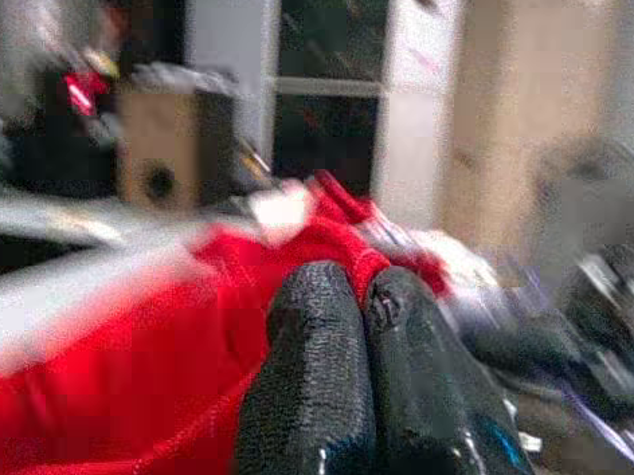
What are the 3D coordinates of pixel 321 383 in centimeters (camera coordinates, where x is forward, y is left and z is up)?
(6.1, -0.1, -1.6)

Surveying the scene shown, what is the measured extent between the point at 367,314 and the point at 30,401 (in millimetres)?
252

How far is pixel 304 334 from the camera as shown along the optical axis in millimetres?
68

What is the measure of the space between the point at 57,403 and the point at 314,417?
10.33 inches

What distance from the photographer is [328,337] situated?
6.8cm

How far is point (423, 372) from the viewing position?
6.4 cm

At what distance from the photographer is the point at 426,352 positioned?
67 mm

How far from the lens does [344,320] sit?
7.3 centimetres

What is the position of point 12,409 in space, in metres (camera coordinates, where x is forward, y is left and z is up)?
(0.263, 0.150, -0.085)

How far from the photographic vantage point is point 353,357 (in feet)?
0.217

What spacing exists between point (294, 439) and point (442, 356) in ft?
0.071

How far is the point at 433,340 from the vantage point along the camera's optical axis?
0.229ft

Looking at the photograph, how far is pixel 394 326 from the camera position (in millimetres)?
74

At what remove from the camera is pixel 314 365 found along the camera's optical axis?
0.063 metres

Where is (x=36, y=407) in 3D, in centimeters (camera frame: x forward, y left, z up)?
(26.9, 14.1, -8.6)
